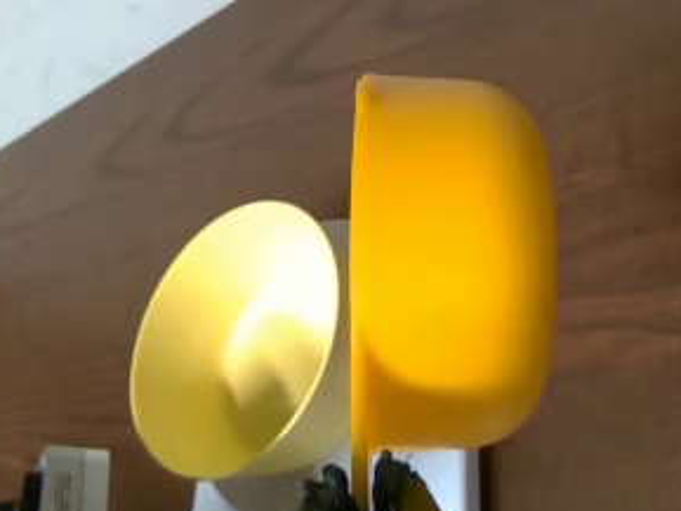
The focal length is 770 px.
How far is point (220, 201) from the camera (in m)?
0.506
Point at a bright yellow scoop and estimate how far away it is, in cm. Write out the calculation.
Location: (453, 198)
Endpoints: (352, 275), (554, 275)
Apparent size = 554 - 352 = 202 px
Physical size ~ 2.7 cm
Distance from the camera = focal length * physical size / apparent size = 770 * 2.7 / 202 = 10.3 cm
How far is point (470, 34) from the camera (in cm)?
41.9
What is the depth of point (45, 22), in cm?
63.1
